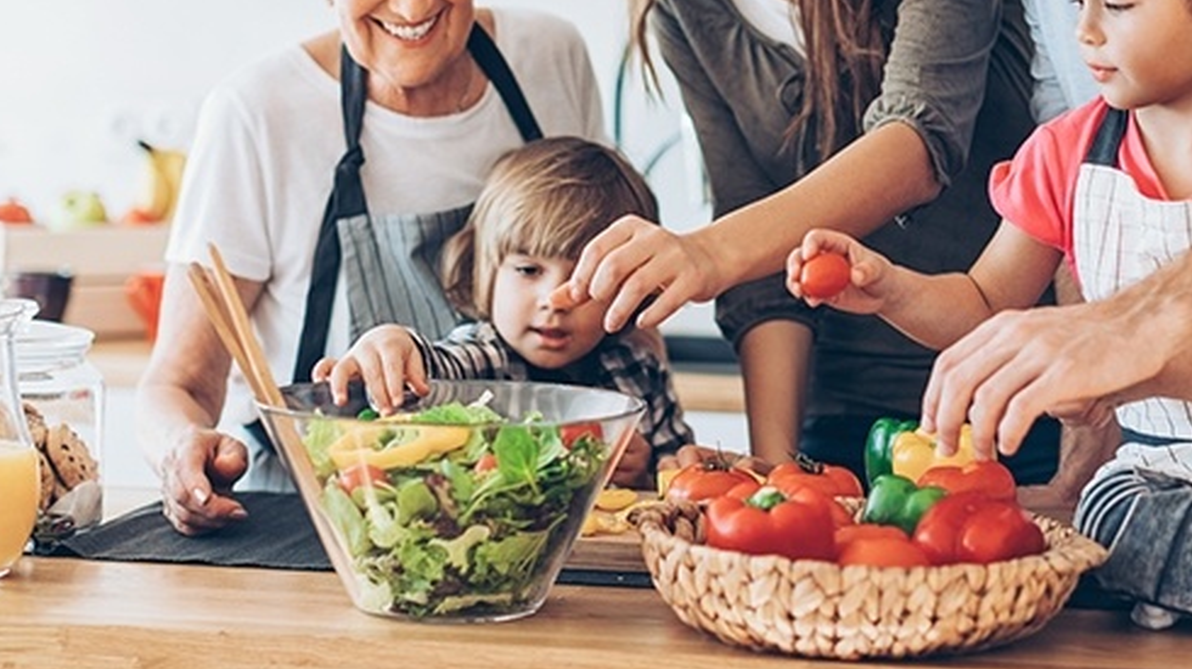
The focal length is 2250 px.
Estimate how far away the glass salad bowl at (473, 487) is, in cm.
138.7
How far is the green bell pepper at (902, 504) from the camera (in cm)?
143.0
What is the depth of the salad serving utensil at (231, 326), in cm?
147.9
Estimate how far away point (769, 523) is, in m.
1.340
